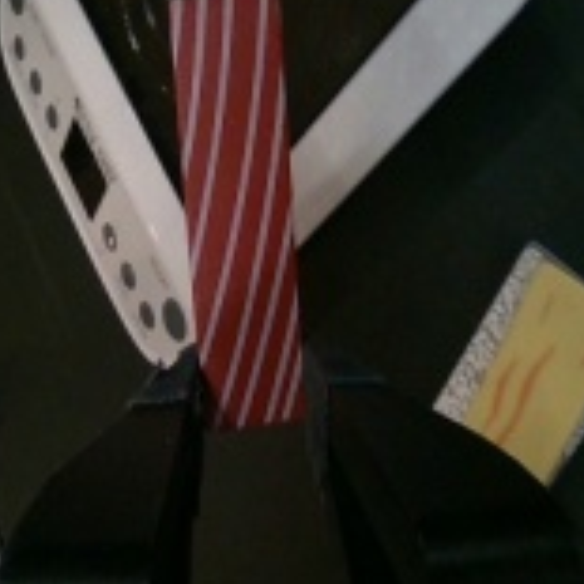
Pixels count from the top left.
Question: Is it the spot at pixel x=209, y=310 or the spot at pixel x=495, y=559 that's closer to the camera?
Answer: Going with the spot at pixel x=495, y=559.

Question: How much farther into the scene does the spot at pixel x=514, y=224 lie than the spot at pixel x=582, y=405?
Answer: By about 32 millimetres.

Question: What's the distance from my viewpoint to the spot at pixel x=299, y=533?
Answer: Roughly 244 millimetres from the viewpoint.

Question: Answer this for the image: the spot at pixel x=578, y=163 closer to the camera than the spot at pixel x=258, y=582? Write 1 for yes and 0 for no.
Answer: 1

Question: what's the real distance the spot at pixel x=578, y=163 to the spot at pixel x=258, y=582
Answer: About 172 millimetres.

